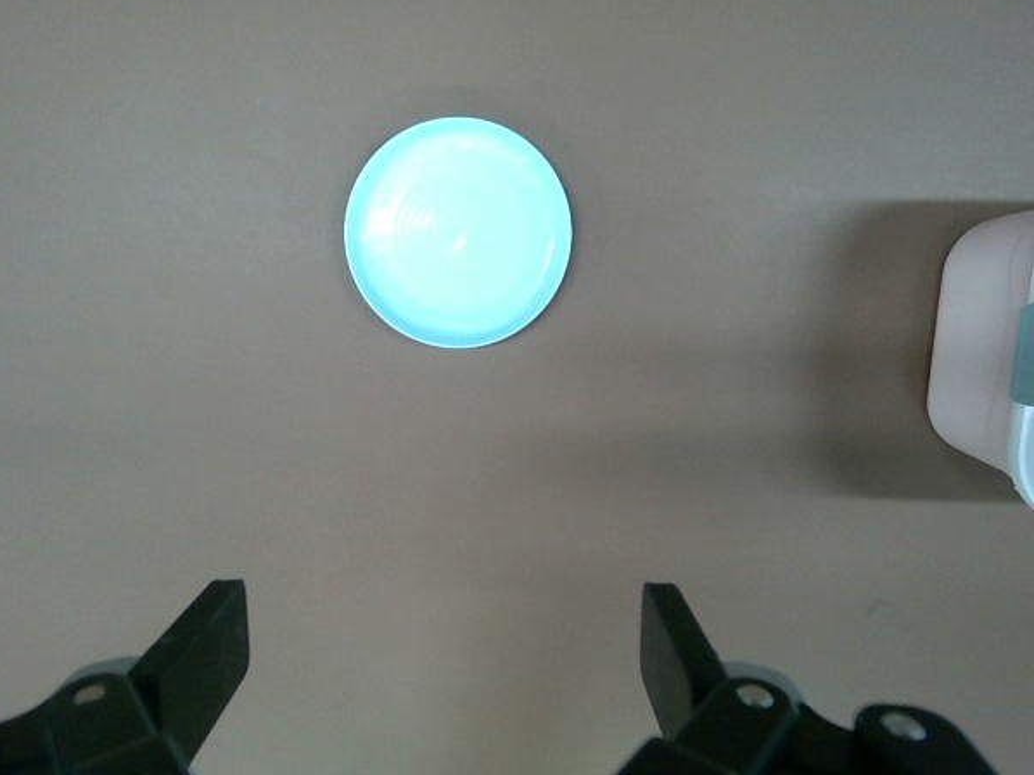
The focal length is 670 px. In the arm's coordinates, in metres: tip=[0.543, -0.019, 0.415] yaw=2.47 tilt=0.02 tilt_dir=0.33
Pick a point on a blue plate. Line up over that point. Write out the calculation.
Blue plate: pixel (459, 229)
Spot straight below the gripper: (481, 386)
Error right in the image: about -0.016 m
Error up in the image: about 0.134 m
Image right, in the arm's axes = (cos(yaw), sin(yaw)) = (cos(2.47), sin(2.47)) = (-0.783, 0.622)
Image up, in the arm's axes = (-sin(yaw), cos(yaw)) = (-0.622, -0.783)
Move = error right * image right + error up * image up = -0.016 * (-0.783, 0.622) + 0.134 * (-0.622, -0.783) = (-0.071, -0.115) m
New position = tip + move = (0.543, -0.019) + (-0.071, -0.115) = (0.472, -0.134) m
Distance to move = sqrt((-0.071)^2 + (-0.115)^2) = 0.135 m
Lined up to begin with (within 0.02 m)? 0.135 >= 0.02, so no
